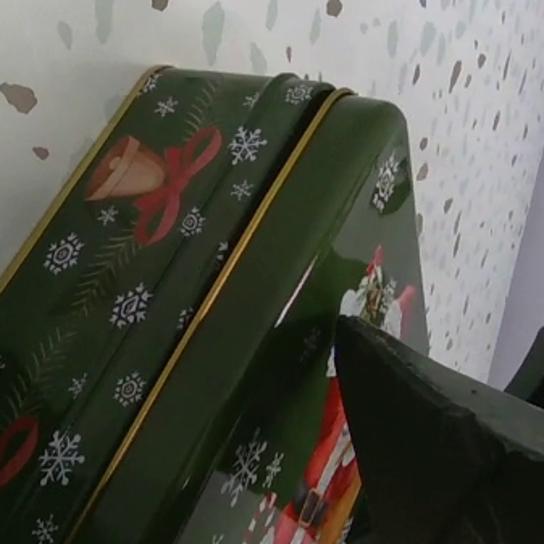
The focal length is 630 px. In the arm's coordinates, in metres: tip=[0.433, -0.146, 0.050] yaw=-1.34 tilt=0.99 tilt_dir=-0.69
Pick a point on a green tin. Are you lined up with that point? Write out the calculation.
Green tin: pixel (150, 454)
Going straight down, the gripper lands at: (150, 328)
Gap right in the image ≈ -0.027 m
Gap up in the image ≈ -0.008 m
Image right, in the arm's axes = (cos(yaw), sin(yaw)) = (cos(-1.34), sin(-1.34)) = (0.229, -0.973)
Image up, in the arm's axes = (-sin(yaw), cos(yaw)) = (0.973, 0.229)
Move = gap right × image right + gap up × image up = -0.027 × (0.229, -0.973) + (-0.008) × (0.973, 0.229) = (-0.014, 0.024) m
Target = tip + move = (0.433, -0.146) + (-0.014, 0.024) = (0.419, -0.122) m
Distance to move = √((-0.014)² + 0.024²) = 0.028 m
Lined up (within 0.02 m)? 0.028 ≥ 0.02, so no
